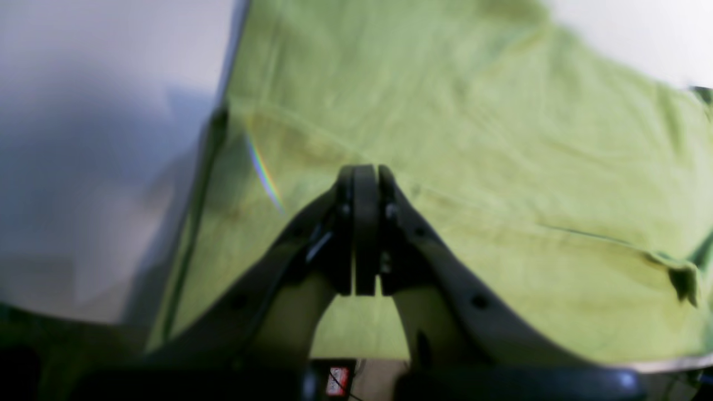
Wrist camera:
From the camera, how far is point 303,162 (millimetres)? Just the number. 163
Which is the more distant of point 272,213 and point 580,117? point 580,117
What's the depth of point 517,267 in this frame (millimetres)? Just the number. 212
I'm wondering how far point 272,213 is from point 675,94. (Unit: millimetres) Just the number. 357
